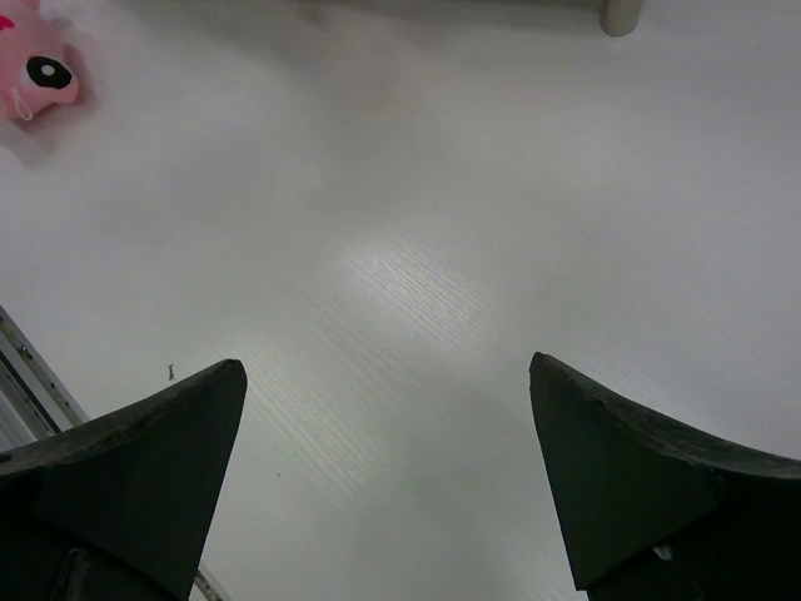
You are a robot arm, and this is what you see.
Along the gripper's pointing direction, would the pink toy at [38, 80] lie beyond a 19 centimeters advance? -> yes
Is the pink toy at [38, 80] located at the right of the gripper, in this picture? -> no
